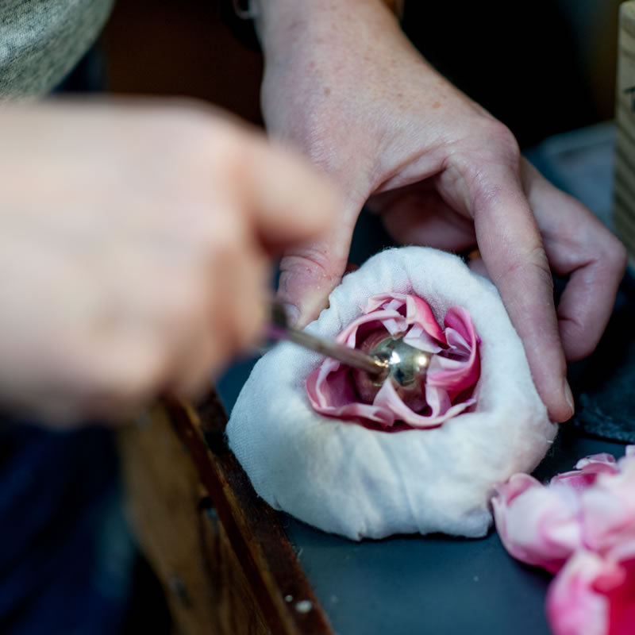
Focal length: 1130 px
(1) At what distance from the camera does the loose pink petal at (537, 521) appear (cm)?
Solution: approximately 32.9 cm
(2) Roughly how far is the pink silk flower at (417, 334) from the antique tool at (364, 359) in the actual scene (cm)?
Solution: approximately 3.2 cm
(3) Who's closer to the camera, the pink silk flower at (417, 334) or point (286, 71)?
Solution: the pink silk flower at (417, 334)
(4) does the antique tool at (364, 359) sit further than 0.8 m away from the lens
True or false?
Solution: false
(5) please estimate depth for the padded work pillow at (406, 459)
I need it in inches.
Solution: approximately 13.6 in
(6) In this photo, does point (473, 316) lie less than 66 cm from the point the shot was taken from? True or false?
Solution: true
